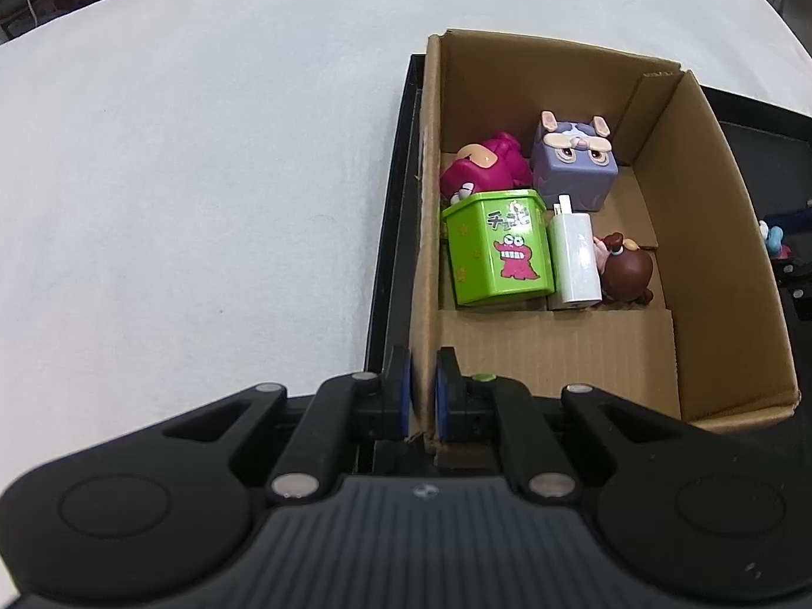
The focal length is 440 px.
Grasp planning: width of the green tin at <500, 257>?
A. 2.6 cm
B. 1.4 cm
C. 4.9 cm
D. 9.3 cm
C.
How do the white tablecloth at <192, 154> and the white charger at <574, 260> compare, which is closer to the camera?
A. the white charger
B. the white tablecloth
A.
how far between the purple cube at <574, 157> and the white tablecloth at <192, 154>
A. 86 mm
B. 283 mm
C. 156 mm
B.
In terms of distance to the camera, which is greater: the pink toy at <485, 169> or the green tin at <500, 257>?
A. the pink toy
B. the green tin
A.
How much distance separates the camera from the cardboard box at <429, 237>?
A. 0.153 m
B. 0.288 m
A.
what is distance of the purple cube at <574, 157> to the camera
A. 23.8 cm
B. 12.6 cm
A.
